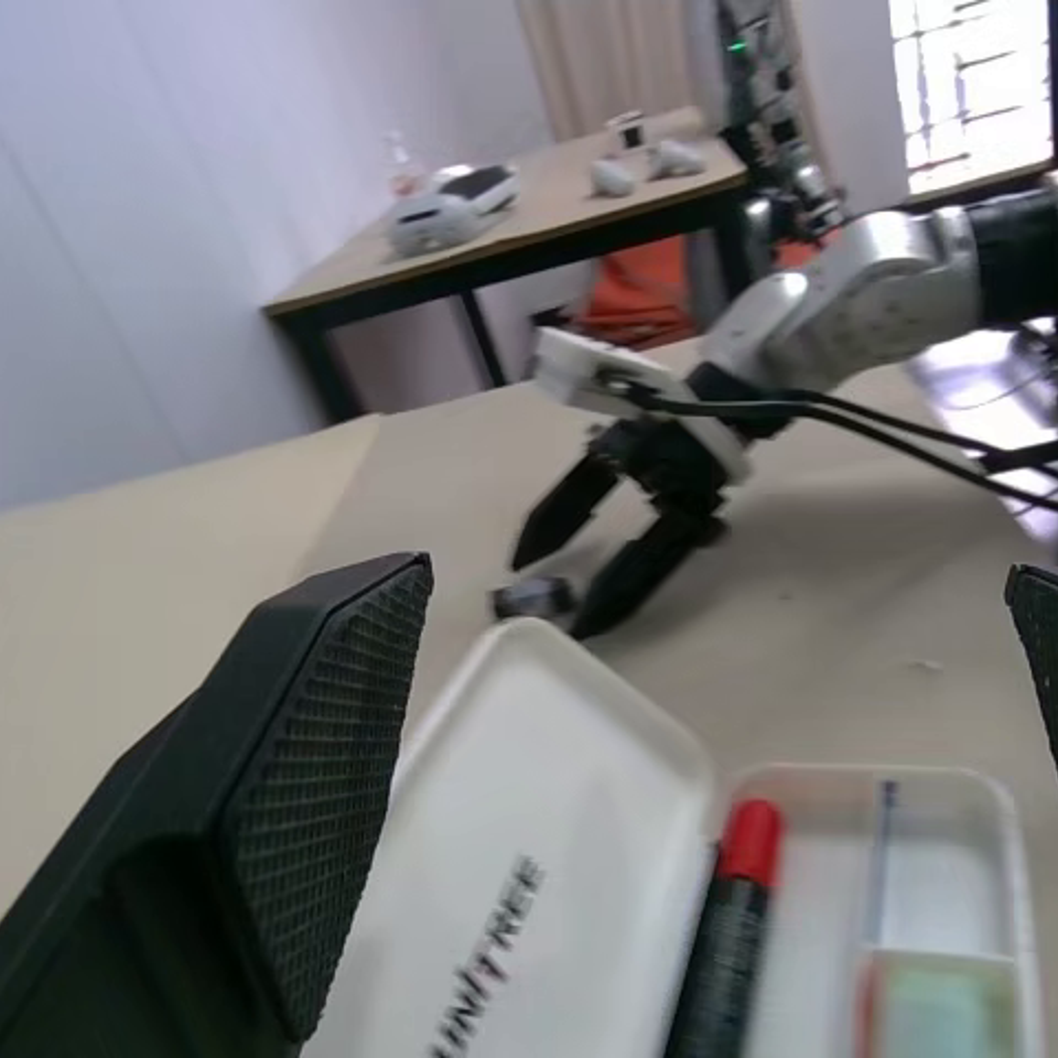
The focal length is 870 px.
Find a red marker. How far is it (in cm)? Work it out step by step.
Pixel: (708, 1026)
Edge pixels: (699, 925), (763, 941)
Size in pixels = √((763 - 699)² + (941 - 925)²) = 66 px
Actual size ≈ 1.9 cm
Depth = focal length × actual size / size in pixels = 870 × 1.9 / 66 = 25.0 cm
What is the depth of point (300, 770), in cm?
6.7
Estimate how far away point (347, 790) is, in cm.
7.5
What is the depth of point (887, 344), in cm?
38.7
